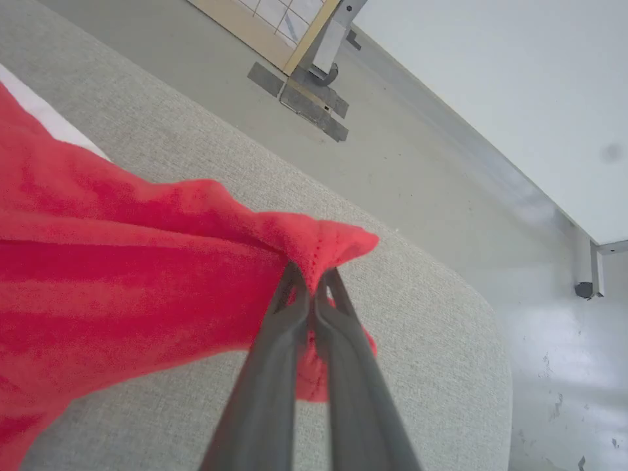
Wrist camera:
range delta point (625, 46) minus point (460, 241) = -29.5 cm
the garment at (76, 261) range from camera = 13.9 cm
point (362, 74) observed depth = 82.4 cm
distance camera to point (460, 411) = 27.5 cm
